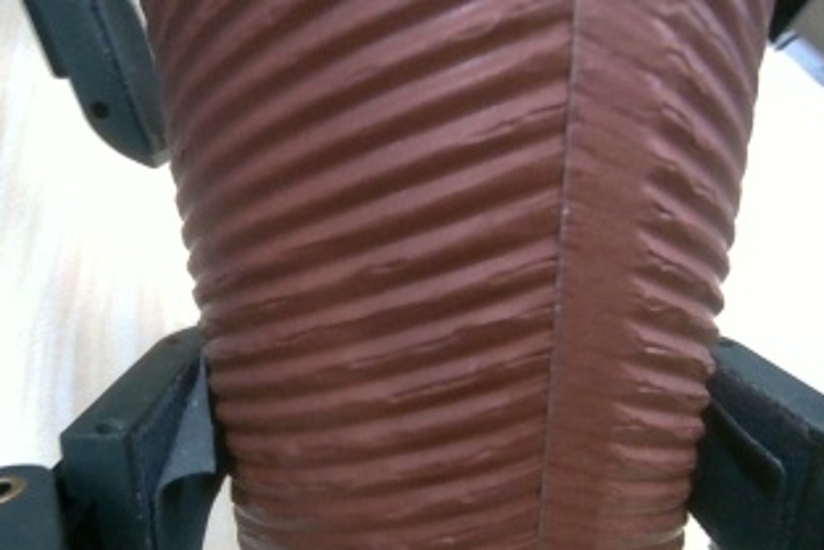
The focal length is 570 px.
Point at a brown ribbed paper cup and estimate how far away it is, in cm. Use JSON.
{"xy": [459, 164], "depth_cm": 5.0}
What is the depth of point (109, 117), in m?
0.096
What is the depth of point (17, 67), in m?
0.247
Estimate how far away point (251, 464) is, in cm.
7.0
